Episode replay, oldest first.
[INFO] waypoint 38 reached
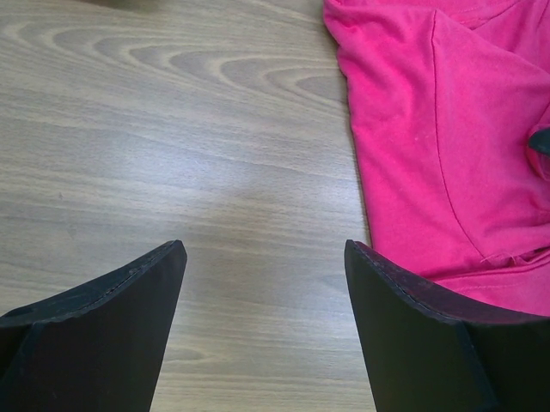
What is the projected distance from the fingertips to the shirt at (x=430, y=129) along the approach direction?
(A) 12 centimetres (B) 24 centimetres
A

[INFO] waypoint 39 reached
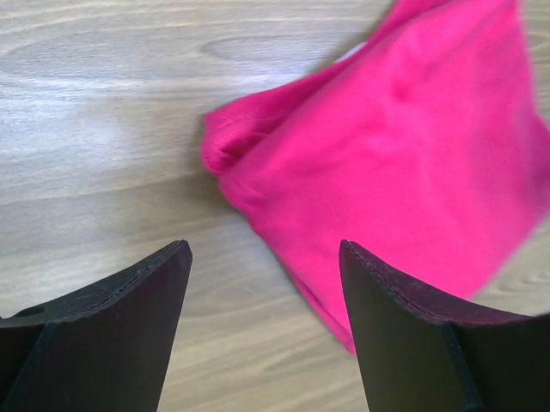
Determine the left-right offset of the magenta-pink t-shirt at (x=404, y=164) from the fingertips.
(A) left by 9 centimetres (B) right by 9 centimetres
B

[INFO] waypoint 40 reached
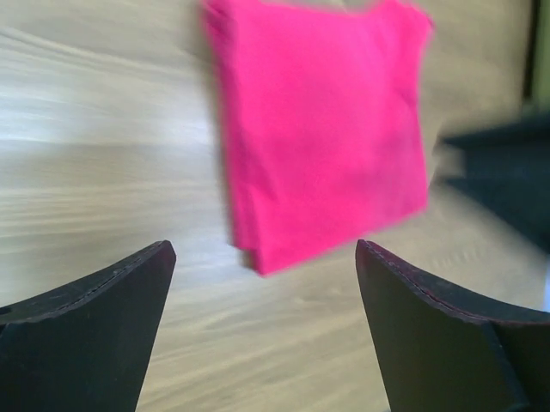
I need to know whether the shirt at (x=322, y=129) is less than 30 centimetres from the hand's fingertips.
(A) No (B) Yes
B

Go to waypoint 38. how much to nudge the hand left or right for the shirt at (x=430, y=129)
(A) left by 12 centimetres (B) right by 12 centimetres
B

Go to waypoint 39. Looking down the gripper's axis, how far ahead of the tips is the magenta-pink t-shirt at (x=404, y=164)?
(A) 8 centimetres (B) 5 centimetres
A

